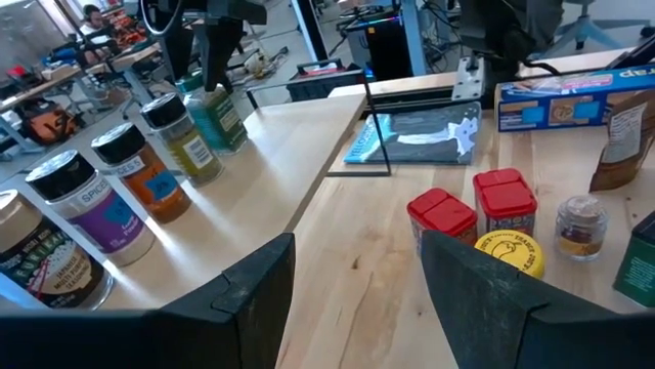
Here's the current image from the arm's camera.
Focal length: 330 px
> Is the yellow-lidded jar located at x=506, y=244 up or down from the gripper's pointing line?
To aim directly at the yellow-lidded jar located at x=506, y=244, the end effector must shift, in its own frame, down.
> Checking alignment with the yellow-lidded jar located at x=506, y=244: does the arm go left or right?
Pretty sure it's right.
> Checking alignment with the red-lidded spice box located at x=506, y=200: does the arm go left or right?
Pretty sure it's right.
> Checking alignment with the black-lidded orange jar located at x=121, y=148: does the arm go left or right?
Pretty sure it's left.
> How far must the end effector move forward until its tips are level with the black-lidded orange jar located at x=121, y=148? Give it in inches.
Approx. 8.7 inches.
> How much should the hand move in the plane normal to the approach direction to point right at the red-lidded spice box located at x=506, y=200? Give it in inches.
The gripper should go 6.4 inches right and 2.6 inches down.
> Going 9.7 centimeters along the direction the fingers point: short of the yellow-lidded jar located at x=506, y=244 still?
Yes.
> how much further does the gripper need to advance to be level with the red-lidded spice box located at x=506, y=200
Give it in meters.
Roughly 0.204 meters ahead of the tips.
